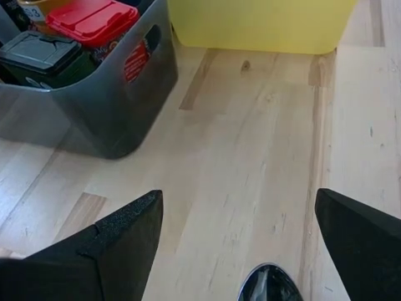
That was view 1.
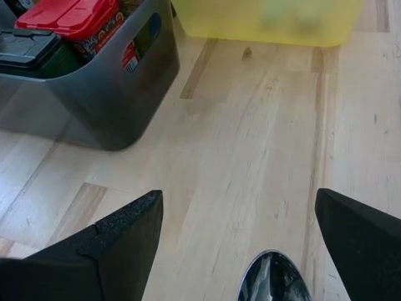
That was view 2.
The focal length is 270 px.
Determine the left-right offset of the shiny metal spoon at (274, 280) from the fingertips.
right 18 mm
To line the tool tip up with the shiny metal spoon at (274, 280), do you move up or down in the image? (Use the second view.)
down
